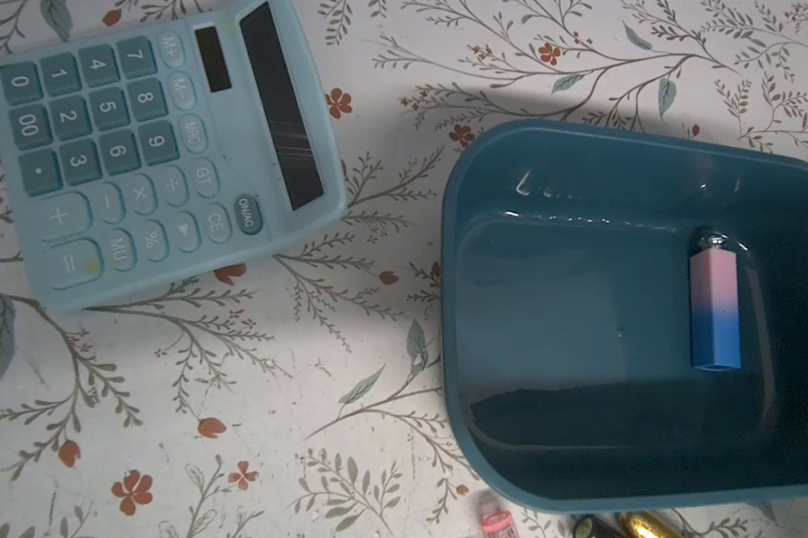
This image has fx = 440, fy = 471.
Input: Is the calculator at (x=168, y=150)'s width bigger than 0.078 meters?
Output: Yes
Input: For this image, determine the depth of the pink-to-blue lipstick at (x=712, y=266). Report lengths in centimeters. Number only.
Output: 26.3
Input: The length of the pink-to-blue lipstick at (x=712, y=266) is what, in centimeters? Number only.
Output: 8.2
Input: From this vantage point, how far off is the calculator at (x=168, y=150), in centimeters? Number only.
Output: 20.3
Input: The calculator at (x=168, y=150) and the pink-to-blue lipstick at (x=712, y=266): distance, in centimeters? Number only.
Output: 29.7
